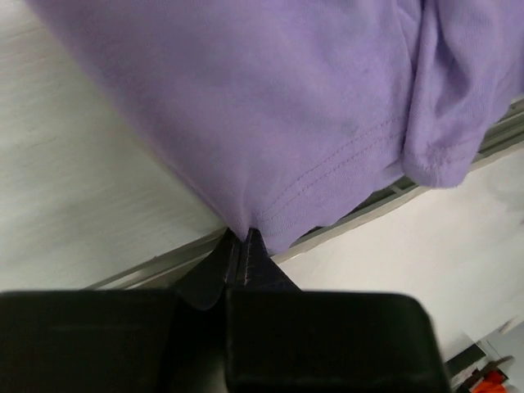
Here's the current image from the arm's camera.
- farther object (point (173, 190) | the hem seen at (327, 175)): hem seen at (327, 175)
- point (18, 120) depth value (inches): 3
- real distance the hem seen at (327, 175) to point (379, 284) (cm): 14
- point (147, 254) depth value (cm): 13
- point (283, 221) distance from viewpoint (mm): 146
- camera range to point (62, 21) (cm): 8
